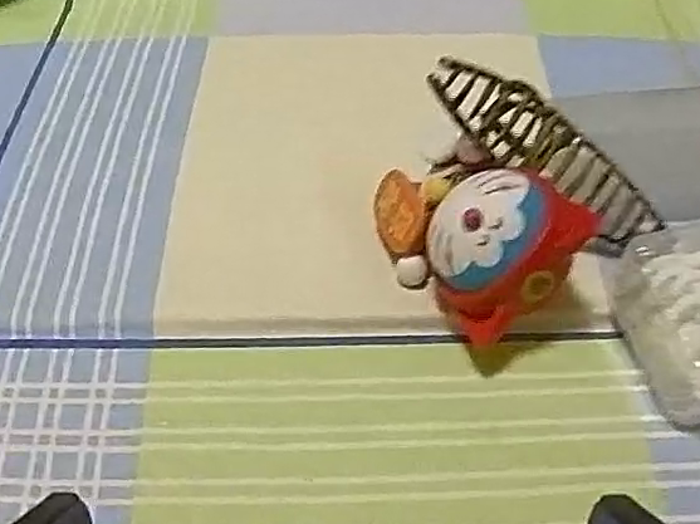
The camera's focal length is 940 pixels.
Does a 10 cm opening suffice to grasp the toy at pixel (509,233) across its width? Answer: Yes.
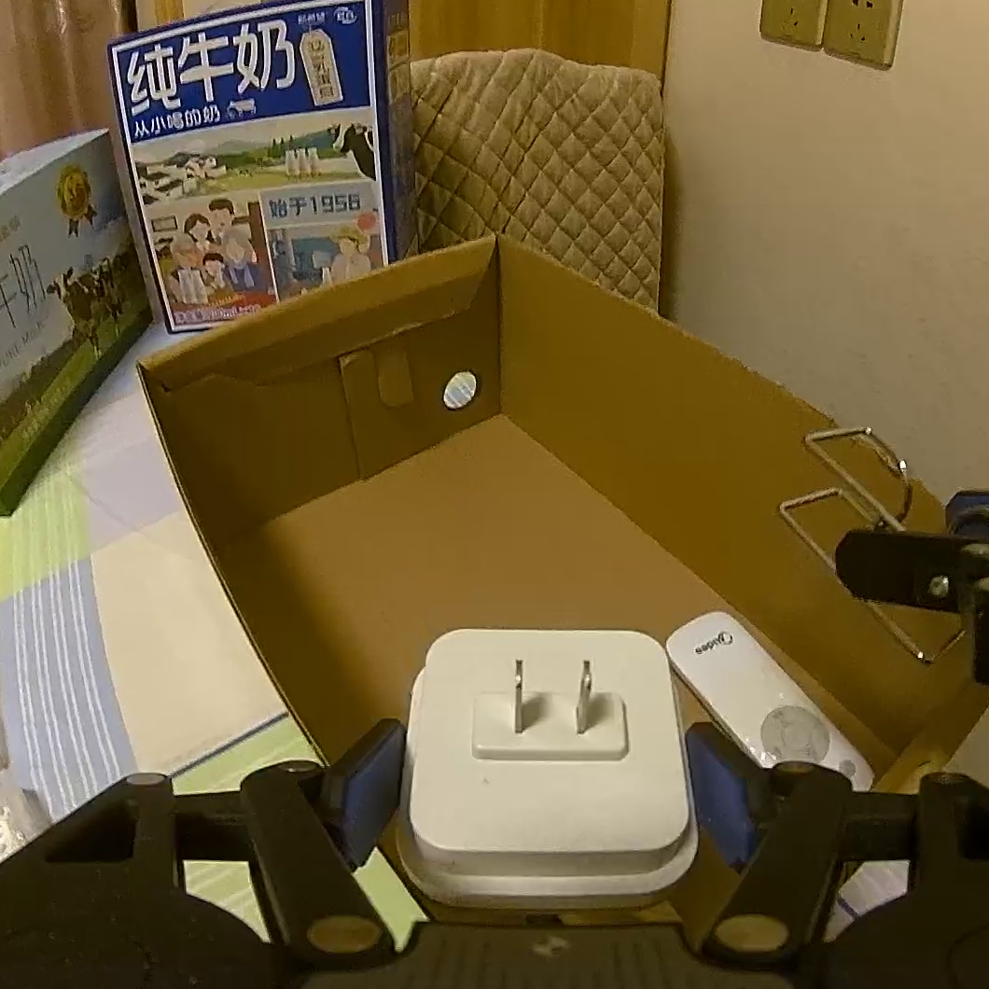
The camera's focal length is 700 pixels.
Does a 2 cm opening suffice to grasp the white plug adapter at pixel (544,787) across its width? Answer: No.
